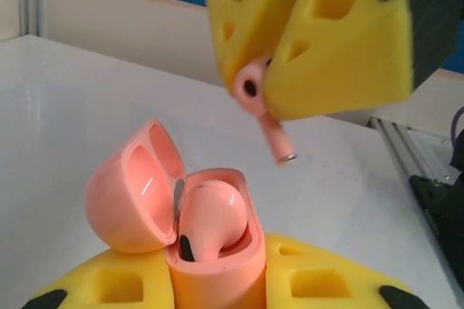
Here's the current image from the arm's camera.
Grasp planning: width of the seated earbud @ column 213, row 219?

Approx. 1.4 cm.

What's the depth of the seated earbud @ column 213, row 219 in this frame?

Approx. 7.1 cm.

